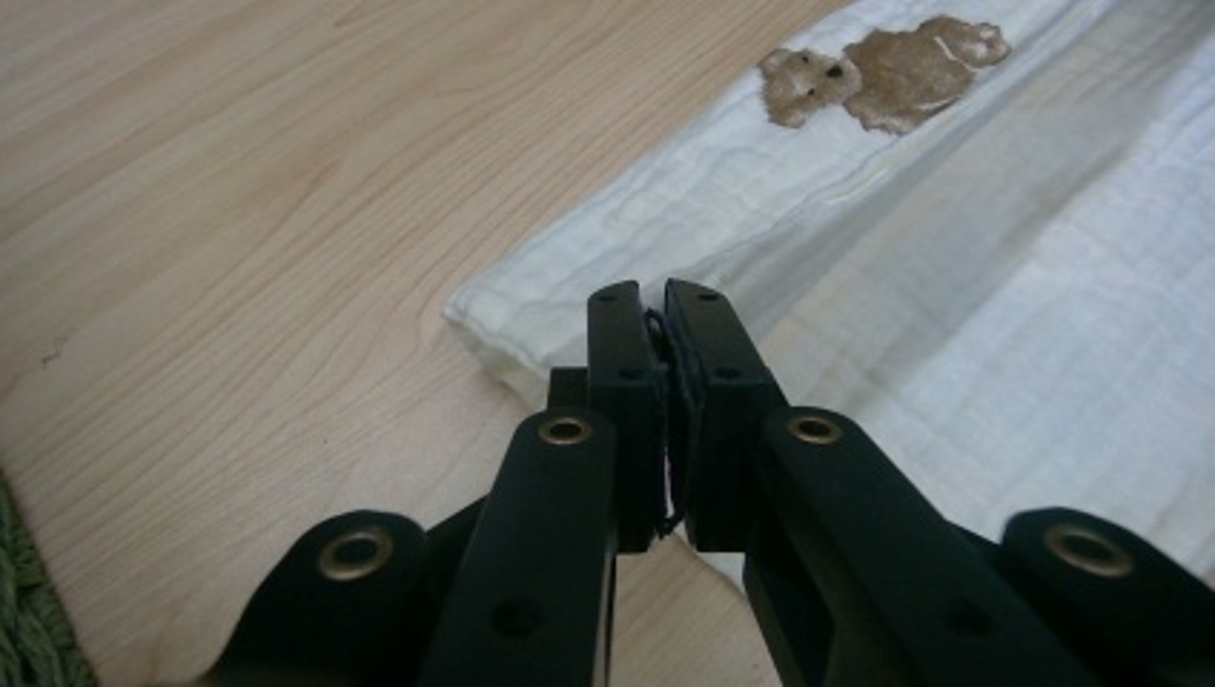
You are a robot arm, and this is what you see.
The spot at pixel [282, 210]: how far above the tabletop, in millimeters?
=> It's 0 mm up.
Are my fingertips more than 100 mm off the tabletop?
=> no
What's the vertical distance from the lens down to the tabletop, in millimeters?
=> The camera is at 161 mm.
